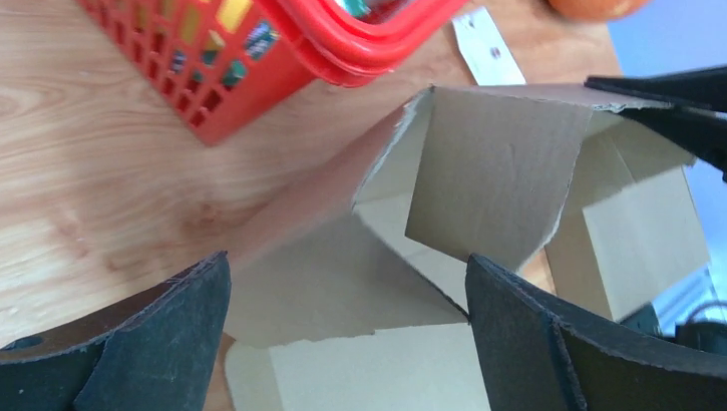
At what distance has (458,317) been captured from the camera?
159 millimetres

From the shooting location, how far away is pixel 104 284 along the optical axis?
0.944 ft

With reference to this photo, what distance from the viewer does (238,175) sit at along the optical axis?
349 millimetres

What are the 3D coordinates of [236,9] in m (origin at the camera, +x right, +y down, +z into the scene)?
(-0.054, -0.083, 0.183)

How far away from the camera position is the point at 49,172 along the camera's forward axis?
28.2 cm

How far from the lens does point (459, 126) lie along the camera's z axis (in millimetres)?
165

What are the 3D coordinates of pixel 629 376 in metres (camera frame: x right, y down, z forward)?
(0.039, 0.025, 0.064)

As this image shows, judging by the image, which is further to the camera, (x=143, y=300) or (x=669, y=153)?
(x=669, y=153)

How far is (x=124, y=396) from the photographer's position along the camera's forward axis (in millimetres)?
79

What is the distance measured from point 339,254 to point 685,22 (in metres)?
0.777

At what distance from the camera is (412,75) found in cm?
46.9

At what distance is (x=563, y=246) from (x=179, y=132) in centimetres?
42.9

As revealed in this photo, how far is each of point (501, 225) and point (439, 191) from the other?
2.7cm

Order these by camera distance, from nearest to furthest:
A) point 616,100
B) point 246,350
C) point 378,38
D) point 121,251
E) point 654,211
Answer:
1. point 378,38
2. point 616,100
3. point 121,251
4. point 246,350
5. point 654,211

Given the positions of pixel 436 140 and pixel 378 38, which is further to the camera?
pixel 436 140

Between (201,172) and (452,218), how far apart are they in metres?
0.233

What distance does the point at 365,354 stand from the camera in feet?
1.252

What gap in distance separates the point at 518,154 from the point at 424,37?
5.3cm

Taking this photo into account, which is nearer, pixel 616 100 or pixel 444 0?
pixel 444 0

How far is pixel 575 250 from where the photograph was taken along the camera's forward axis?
0.498 metres

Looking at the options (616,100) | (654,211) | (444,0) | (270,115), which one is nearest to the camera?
(444,0)

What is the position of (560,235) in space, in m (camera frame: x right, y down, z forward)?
(0.229, 0.035, 0.512)

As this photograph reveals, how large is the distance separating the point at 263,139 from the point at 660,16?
2.261 feet
